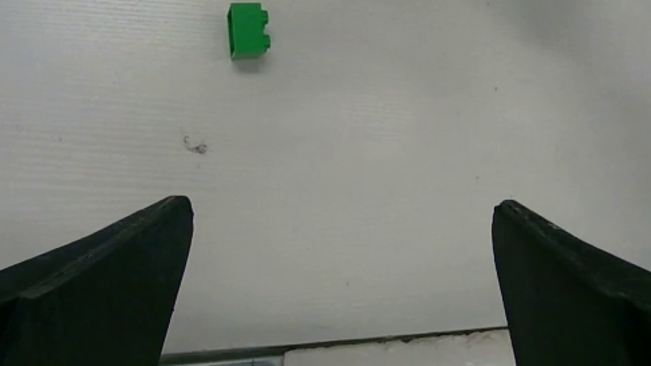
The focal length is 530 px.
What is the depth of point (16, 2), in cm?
31.4
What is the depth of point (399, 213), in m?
0.394
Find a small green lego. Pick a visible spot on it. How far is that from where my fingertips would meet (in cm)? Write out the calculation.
Where the fingertips would meet: pixel (338, 208), depth ≈ 14.9 cm
Small green lego: pixel (248, 19), depth ≈ 32.8 cm
Ahead = object depth − fingertip depth = 32.8 − 14.9 = 17.9 cm
Right of the fingertips ≈ -6.3 cm
Down from the fingertips ≈ -9.8 cm
Straight-line distance = √(ahead² + right² + down²) = √(17.9² + (-6.3)² + (-9.8)²) = 21.4 cm
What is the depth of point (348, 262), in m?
0.382
